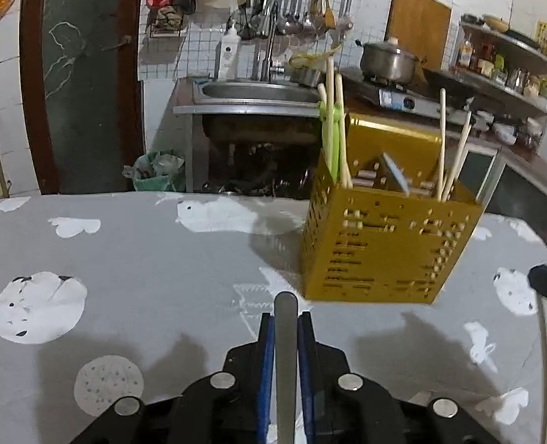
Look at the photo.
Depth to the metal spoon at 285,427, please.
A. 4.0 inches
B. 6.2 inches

A. 4.0 inches

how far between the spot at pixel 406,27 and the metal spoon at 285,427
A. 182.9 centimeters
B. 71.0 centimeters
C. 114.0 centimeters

A. 182.9 centimeters

